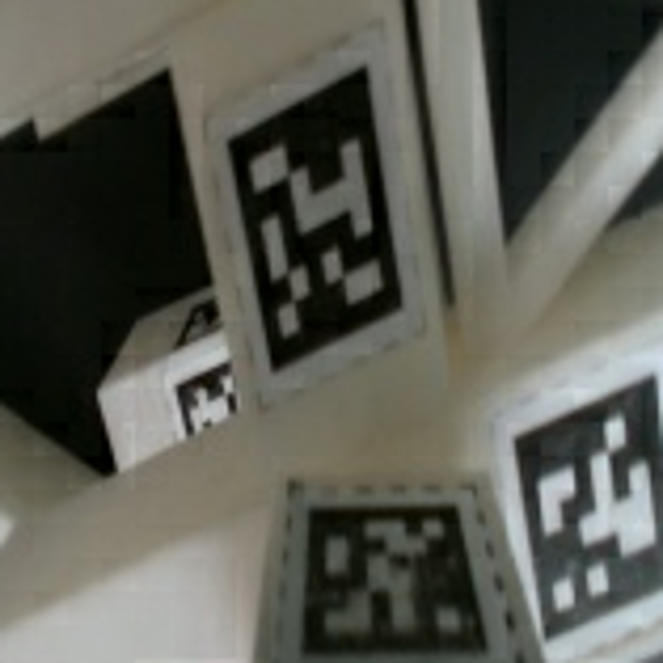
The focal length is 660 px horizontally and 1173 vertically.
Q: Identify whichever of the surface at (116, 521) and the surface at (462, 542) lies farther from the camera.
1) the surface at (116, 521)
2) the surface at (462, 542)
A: 1
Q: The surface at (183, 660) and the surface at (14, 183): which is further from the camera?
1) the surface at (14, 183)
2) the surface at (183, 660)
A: 1
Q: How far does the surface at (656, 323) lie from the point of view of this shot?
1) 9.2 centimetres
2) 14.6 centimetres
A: 1
